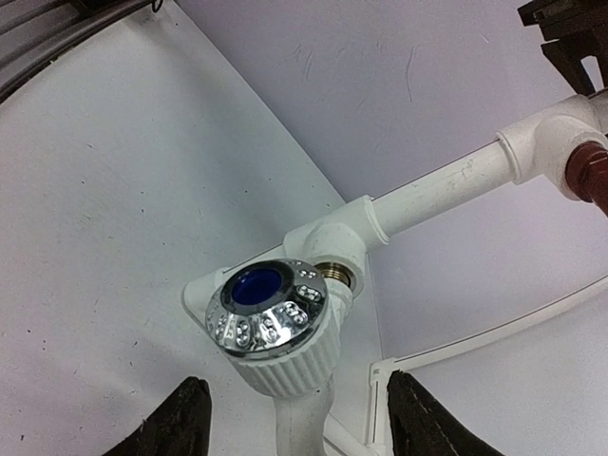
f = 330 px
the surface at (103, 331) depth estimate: 7.5 inches.
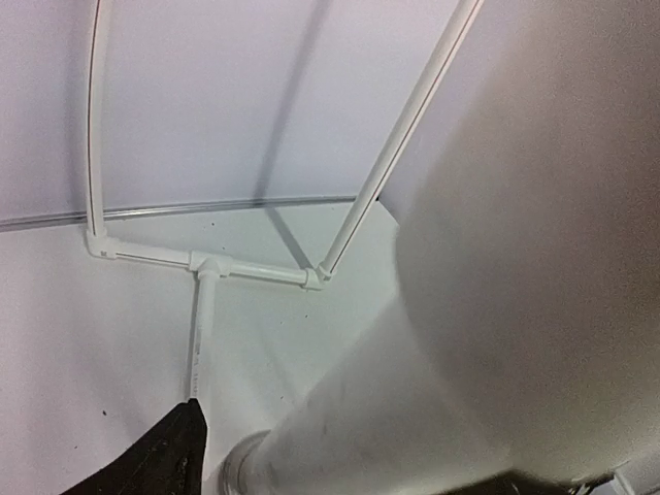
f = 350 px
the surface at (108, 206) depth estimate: 21.9 inches.
